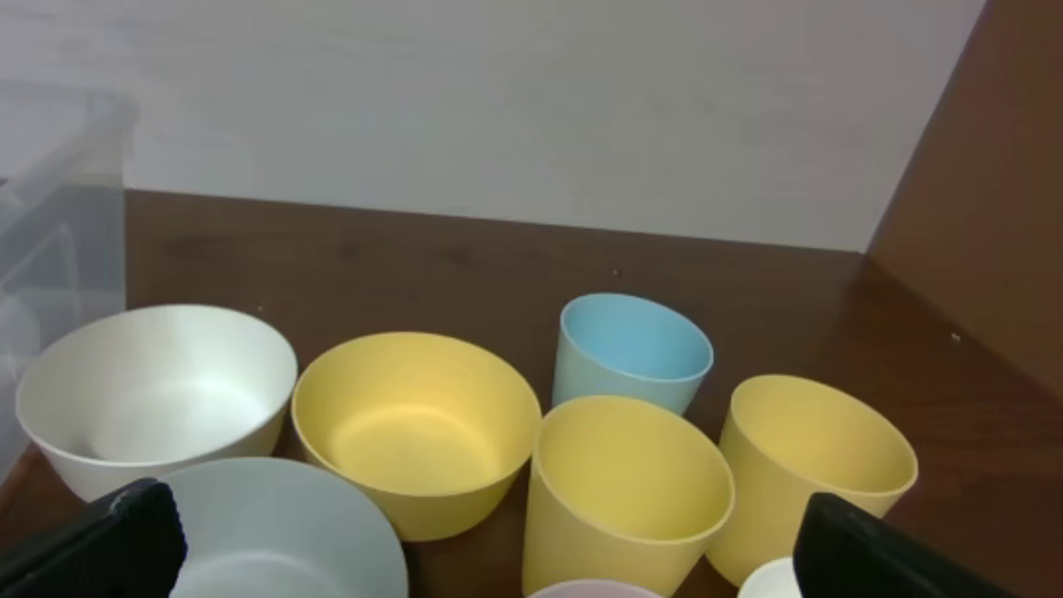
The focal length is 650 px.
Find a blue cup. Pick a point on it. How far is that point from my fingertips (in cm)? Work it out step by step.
Where the fingertips would meet: pixel (477, 542), depth ≈ 9.5 cm
Blue cup: pixel (636, 350), depth ≈ 35.3 cm
Forward = object depth − fingertip depth = 35.3 − 9.5 = 25.8 cm
Right of the fingertips ≈ 8.7 cm
Down from the fingertips ≈ -1.0 cm
Distance = √(forward² + right² + down²) = √(25.8² + 8.7² + (-1.0)²) = 27.2 cm
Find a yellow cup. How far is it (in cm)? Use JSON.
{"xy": [632, 489], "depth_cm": 28.2}
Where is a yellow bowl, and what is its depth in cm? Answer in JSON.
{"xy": [416, 414], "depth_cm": 36.5}
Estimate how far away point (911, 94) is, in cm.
59.1
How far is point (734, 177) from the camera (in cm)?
61.9
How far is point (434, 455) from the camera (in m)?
0.34
